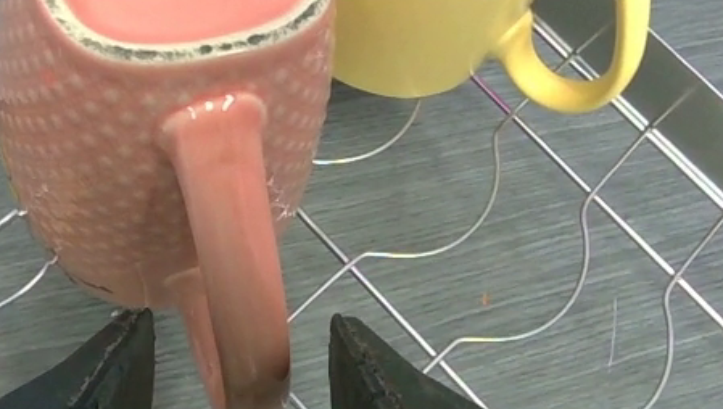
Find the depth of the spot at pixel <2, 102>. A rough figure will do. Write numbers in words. Thirteen centimetres
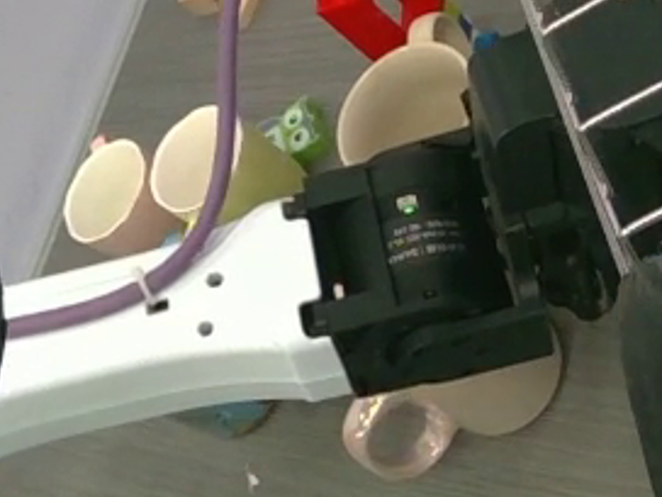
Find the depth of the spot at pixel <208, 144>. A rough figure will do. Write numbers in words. Seventy-four centimetres
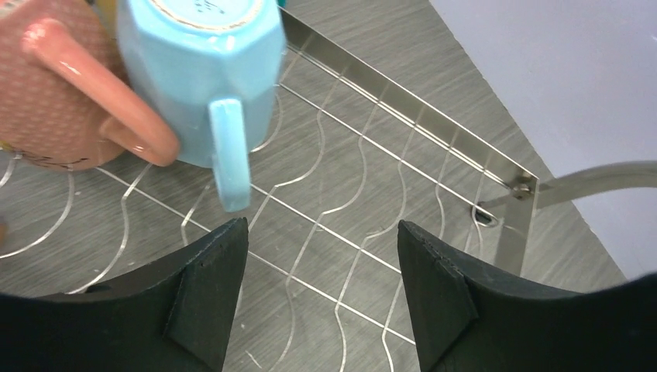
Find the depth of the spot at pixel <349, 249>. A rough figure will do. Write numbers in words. Twenty-nine centimetres
